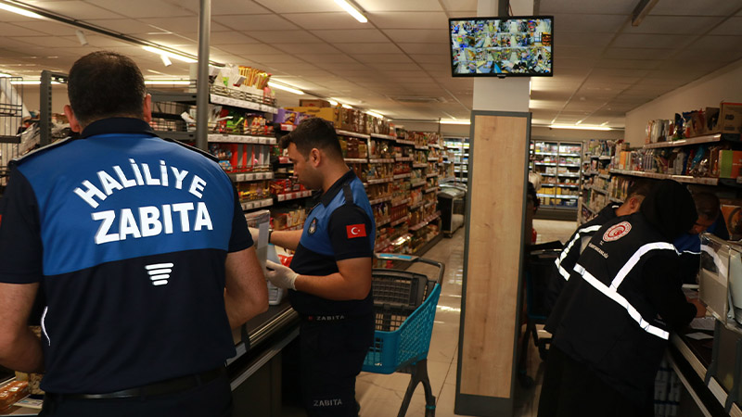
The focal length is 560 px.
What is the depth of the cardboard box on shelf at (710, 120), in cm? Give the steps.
Edge pixels: (711, 107), (711, 133)
Real size ≈ 26.5 cm
Size in pixels = 133 - 107 = 26 px
Depth = focal length × real size / size in pixels = 560 × 26.5 / 26 = 570.8 cm
